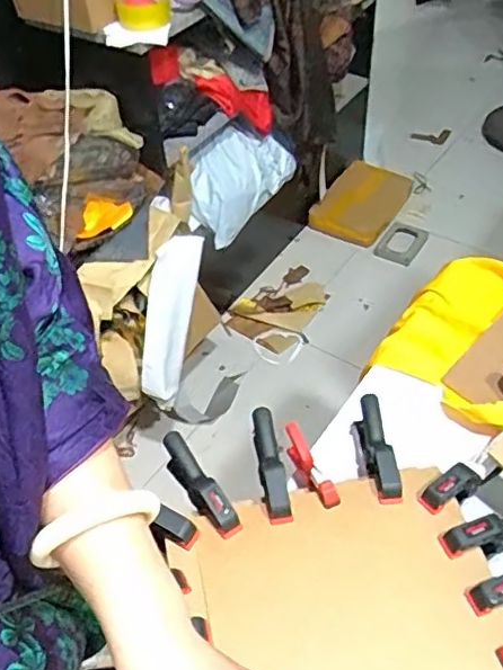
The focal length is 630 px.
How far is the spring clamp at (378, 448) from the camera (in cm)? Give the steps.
Edge pixels: (363, 395), (393, 502)
True size ≈ 10.9 cm
Size in the image = √((393 - 363)² + (502 - 395)²) = 111 px
Depth = focal length × true size / size in the image = 630 × 10.9 / 111 = 61.9 cm
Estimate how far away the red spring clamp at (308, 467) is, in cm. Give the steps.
Edge pixels: (284, 426), (333, 507)
True size ≈ 9.3 cm
Size in the image = √((333 - 284)² + (507 - 426)²) = 95 px
Depth = focal length × true size / size in the image = 630 × 9.3 / 95 = 61.7 cm
